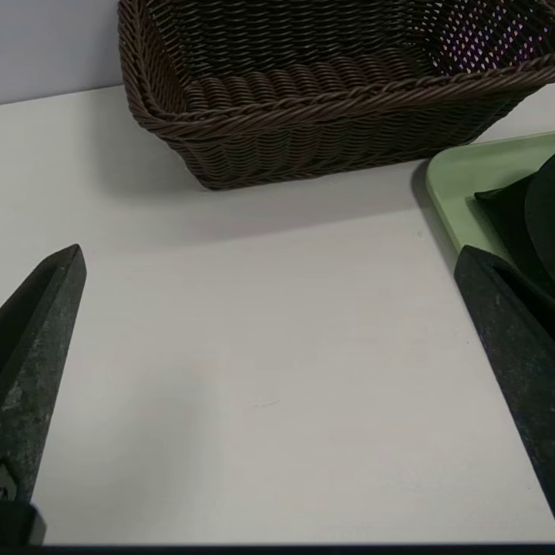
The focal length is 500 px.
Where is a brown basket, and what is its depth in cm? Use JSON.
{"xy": [252, 79], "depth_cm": 45.2}
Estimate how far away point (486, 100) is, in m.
0.318
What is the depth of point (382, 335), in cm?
32.3
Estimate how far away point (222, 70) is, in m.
0.459
